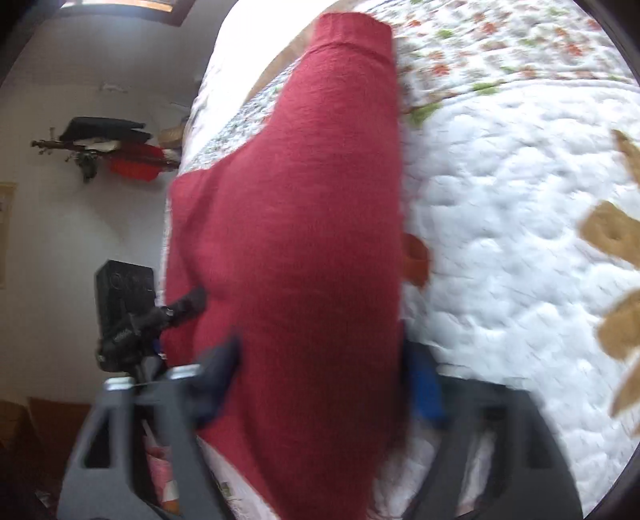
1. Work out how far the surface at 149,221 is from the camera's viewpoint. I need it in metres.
Around 1.71 metres
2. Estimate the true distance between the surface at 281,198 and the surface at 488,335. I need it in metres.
Around 0.09 metres
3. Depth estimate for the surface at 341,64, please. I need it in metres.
Around 0.09 metres
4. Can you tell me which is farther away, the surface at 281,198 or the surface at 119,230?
The surface at 119,230
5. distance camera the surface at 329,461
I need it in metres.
Around 0.07 metres
